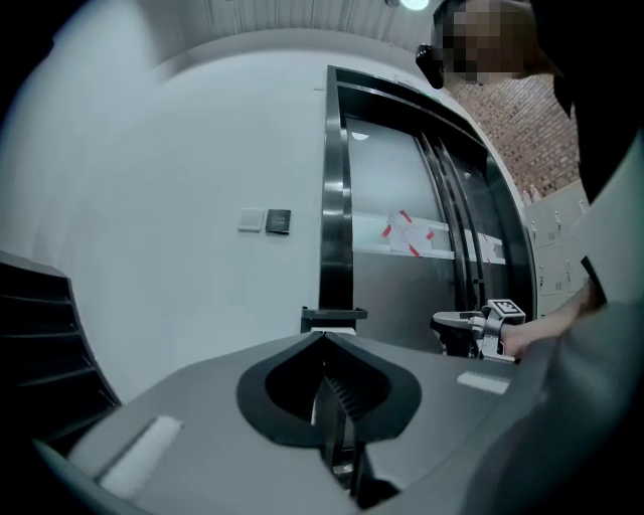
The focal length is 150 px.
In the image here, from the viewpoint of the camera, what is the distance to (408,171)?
91.8 cm

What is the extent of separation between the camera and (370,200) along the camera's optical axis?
0.814 meters

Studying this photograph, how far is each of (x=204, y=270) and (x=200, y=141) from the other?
0.734 m

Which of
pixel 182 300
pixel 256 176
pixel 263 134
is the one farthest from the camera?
pixel 263 134

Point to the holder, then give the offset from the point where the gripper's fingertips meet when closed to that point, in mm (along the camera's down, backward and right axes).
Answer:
(333, 316), offset (97, -255, 25)

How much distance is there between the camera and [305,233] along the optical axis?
538 millimetres

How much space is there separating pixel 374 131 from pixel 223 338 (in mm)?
1619

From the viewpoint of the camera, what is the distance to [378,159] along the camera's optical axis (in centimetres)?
90.7

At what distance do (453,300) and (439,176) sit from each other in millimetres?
875

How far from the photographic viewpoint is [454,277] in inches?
30.16

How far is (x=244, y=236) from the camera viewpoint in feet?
1.667

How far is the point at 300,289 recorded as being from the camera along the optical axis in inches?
19.43

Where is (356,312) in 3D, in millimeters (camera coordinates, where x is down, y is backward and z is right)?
(145, -375, 94)

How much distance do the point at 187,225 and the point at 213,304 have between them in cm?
33.5

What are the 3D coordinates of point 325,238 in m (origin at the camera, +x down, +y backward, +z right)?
(-0.059, -0.493, 0.017)

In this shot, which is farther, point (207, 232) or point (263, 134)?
point (263, 134)

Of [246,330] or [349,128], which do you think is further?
[349,128]

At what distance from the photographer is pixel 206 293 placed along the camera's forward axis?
0.449 m
